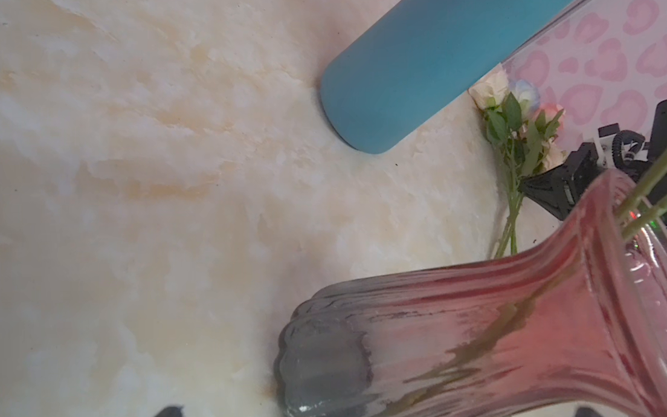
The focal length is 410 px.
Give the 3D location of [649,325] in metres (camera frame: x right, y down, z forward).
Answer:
(0.096, 0.033, 0.115)

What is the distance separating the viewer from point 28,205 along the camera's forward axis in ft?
0.73

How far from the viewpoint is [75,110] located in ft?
0.83

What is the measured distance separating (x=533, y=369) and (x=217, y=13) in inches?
13.27

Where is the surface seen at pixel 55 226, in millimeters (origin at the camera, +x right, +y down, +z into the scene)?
(-142, 8, 226)

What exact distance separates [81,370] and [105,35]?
194 mm

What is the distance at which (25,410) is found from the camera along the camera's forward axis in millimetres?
195

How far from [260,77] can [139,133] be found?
0.12 m

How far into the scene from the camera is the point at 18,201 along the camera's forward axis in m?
0.22

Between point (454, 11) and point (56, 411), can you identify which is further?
point (454, 11)

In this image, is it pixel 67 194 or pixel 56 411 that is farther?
pixel 67 194

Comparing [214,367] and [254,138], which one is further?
[254,138]

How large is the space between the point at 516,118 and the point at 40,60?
580 mm

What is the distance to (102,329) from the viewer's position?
8.78 inches

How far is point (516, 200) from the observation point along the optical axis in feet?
1.79

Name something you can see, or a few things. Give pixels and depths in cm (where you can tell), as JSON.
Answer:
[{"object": "blue vase", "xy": [442, 37], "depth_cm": 29.7}, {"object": "pink ribbed glass vase", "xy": [499, 350]}]

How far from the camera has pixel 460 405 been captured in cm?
18.8

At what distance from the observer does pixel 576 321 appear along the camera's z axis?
13.5cm
